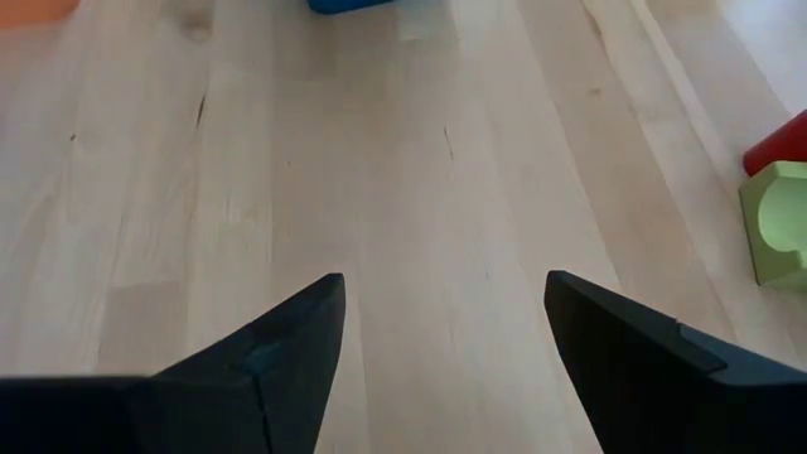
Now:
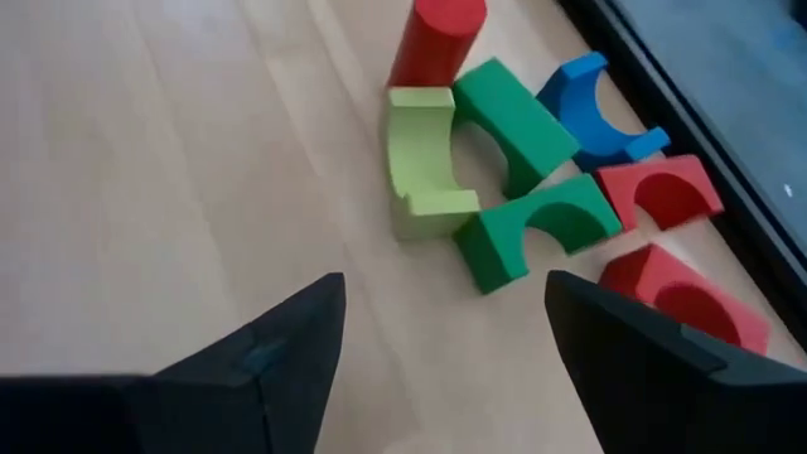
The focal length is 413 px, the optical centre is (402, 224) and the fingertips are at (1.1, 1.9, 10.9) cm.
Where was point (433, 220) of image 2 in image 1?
out of view
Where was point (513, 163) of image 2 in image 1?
out of view
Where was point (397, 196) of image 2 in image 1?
[773, 249]
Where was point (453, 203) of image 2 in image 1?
out of view
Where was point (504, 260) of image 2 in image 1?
out of view
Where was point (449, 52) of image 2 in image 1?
out of view
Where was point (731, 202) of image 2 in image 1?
out of view
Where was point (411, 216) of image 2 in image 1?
[800, 268]
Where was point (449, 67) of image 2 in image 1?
out of view
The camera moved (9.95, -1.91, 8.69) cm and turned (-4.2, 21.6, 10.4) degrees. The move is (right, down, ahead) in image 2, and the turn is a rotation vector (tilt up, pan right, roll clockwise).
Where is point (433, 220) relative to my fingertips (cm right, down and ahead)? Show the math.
Same point in image 1: out of view, so can't triangulate
Depth ≈ 16.7 cm
Right of the camera = (x − centre x) × depth ÷ focal length = (433 − 402) × 16.7 ÷ 413 = 1.3 cm
Down from the camera = (y − centre y) × depth ÷ focal length = (220 − 224) × 16.7 ÷ 413 = -0.2 cm
From the fingertips = (right, down, depth) − fingertips = (1.3, -0.2, 16.7) − (1.1, 1.9, 10.9) = (0.2, -2.1, 5.8) cm
Between the fingers? no
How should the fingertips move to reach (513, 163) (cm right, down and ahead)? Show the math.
Same point in image 1: out of view, so can't triangulate
Depth ≈ 18.6 cm
Right of the camera = (x − centre x) × depth ÷ focal length = (513 − 402) × 18.6 ÷ 413 = 5.0 cm
Down from the camera = (y − centre y) × depth ÷ focal length = (163 − 224) × 18.6 ÷ 413 = -2.7 cm
From the fingertips = (right, down, depth) − fingertips = (5.0, -2.7, 18.6) − (1.1, 1.9, 10.9) = (3.9, -4.6, 7.7) cm
Between the fingers? no
